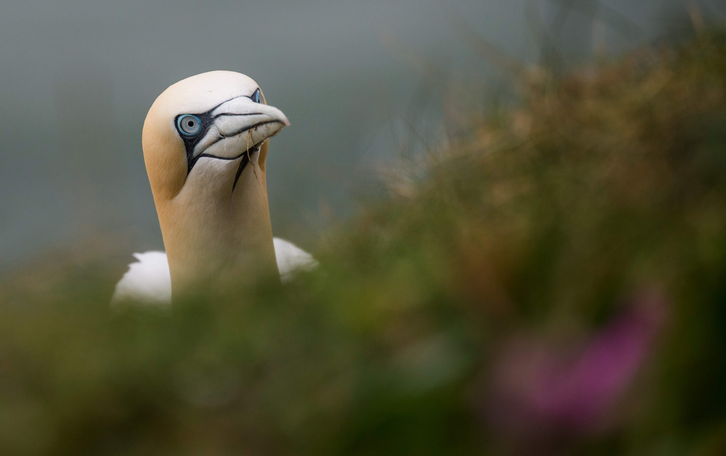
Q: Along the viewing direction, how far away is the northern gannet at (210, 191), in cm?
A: It's roughly 68.6 cm from the lens.
